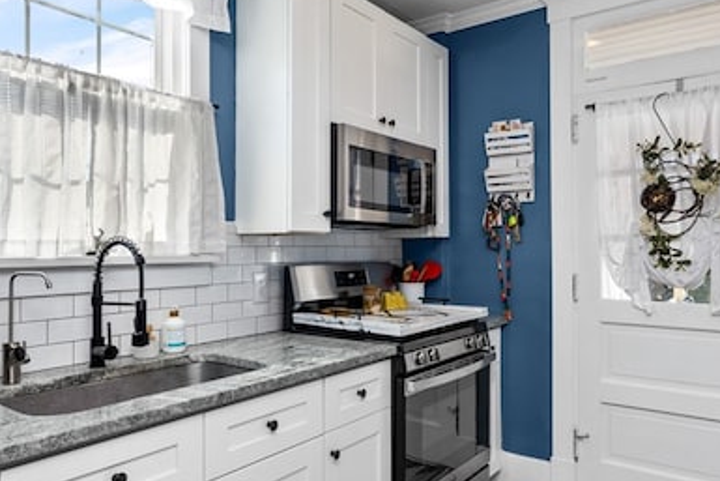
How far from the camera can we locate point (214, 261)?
236cm

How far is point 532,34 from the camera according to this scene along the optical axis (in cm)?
304

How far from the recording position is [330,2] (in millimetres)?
2454

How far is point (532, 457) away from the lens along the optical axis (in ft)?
9.77

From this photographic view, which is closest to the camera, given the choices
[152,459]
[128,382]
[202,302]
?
[152,459]

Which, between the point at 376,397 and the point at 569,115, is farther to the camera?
the point at 569,115

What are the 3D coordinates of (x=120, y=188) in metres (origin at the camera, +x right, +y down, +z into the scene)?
(-0.83, -0.18, 2.05)

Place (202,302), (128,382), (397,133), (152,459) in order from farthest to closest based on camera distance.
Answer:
(397,133) → (202,302) → (128,382) → (152,459)

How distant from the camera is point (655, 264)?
2584 millimetres

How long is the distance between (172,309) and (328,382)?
25.9 inches

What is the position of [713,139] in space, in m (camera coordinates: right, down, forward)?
(1.53, -0.44, 2.44)

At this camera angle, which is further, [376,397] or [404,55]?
[404,55]

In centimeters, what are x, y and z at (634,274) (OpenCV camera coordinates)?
(129, 16, 265)

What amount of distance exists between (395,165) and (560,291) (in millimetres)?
1049

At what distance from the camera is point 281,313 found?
2.66 m

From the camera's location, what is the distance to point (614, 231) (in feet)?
8.87

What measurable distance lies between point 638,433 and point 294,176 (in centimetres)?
199

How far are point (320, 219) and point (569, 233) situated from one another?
1.31 meters

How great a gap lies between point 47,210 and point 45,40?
0.57 m

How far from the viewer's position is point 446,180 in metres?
3.26

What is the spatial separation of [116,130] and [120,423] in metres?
1.10

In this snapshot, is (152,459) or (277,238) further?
(277,238)

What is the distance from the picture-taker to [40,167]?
1.84m
